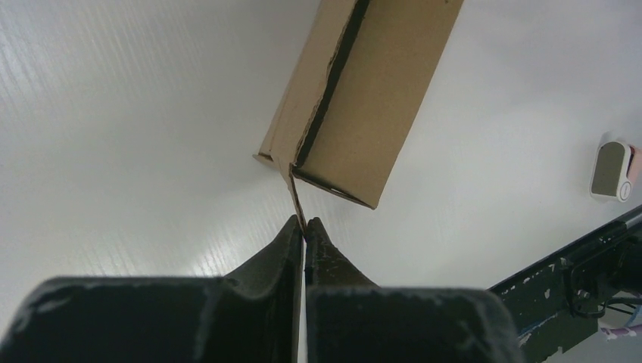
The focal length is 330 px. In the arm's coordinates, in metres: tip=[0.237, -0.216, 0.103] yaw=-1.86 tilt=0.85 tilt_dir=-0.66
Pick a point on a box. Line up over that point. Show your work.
Box: pixel (357, 86)
Where the gripper would land: (262, 194)
Offset right in the picture ≈ 0.023 m
Offset up in the picture ≈ 0.061 m
Picture right, in the arm's axes = (cos(yaw), sin(yaw)) = (cos(-1.86), sin(-1.86)) = (-0.285, -0.958)
Picture up, in the arm's axes = (-sin(yaw), cos(yaw)) = (0.958, -0.285)
Move = offset right × picture right + offset up × picture up = 0.023 × (-0.285, -0.958) + 0.061 × (0.958, -0.285) = (0.052, -0.039) m
Goal = tip + move = (0.237, -0.216) + (0.052, -0.039) = (0.289, -0.255) m
Distance to move = √(0.052² + (-0.039)²) = 0.065 m
Already lined up (within 0.02 m)? 0.065 ≥ 0.02, so no
